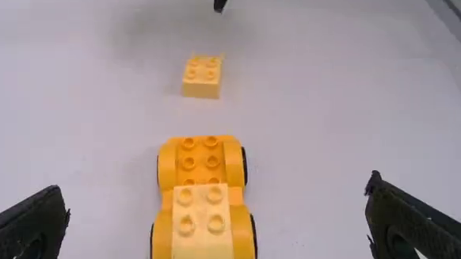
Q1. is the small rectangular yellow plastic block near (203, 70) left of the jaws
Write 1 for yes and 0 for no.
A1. 1

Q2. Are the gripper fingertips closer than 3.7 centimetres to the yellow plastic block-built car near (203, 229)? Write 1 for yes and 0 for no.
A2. 0

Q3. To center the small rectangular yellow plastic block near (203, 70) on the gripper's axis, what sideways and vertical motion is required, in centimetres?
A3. 1.1 to the left; 3.6 down

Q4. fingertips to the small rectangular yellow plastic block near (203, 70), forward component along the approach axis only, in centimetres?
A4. 18.7

